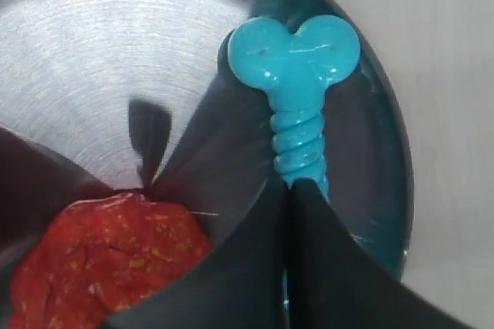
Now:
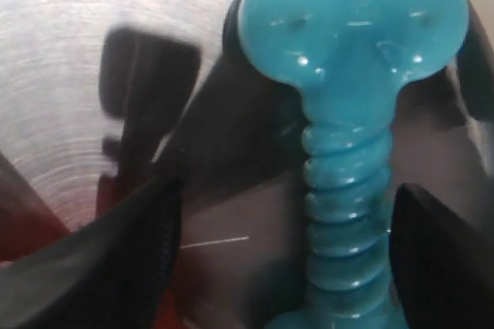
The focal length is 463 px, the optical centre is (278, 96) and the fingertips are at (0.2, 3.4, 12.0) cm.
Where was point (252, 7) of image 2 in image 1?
[235, 43]
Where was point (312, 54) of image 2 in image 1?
[272, 69]
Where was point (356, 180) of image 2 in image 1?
[303, 143]
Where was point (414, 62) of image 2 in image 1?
[331, 72]
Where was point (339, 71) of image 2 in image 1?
[288, 79]
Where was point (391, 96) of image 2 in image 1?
[321, 93]
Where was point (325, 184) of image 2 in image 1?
[285, 147]
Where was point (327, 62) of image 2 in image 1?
[281, 74]
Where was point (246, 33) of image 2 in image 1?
[232, 59]
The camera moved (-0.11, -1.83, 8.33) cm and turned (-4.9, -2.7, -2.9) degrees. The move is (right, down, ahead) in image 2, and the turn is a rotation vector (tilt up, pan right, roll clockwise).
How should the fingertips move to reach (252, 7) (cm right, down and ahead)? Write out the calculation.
Match in image 1: (235, 43)
Lens distortion: small
Corrected for the turn = (235, 43) rotated by (4.9, 2.7, 2.9) degrees = (260, 1)
Shift in x = 260 - 252 = 8 px, too small to triangulate
Estimated depth ≈ 11.9 cm
Right of the camera = (x - centre x) × depth / focal length = (252 - 278) × 11.9 / 463 = -0.7 cm
Down from the camera = (y - centre y) × depth / focal length = (7 - 96) × 11.9 / 463 = -2.3 cm
From the fingertips = (right, down, depth) - fingertips = (-0.7, -2.3, 11.9) - (0.2, 3.4, 12.0) = (-0.9, -5.7, -0.1) cm
Would the fingertips close on that exact spot? no
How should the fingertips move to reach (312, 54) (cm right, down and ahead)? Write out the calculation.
Match in image 1: (272, 69)
Lens distortion: small
Corrected for the turn = (272, 69) rotated by (4.9, 2.7, 2.9) degrees = (296, 29)
Shift in y = 29 - 54 = -25 px
Pixels from centre = 29 - 96 = -67 px
Depth = (focal length × move down - pixels from centre × move ahead) / shift = (463 × (-1.83) - (-67) × 8.33) / (-25) = (-847.29 - (-558.11)) / (-25) = -289.18 / (-25) = 11.6 cm
Right of the camera = (x - centre x) × depth / focal length = (312 - 278) × 11.6 / 463 = 0.9 cm
Down from the camera = (y - centre y) × depth / focal length = (54 - 96) × 11.6 / 463 = -1.1 cm
From the fingertips = (right, down, depth) - fingertips = (0.9, -1.1, 11.6) - (0.2, 3.4, 12.0) = (0.7, -4.5, -0.4) cm
Would the fingertips close on that exact spot? no
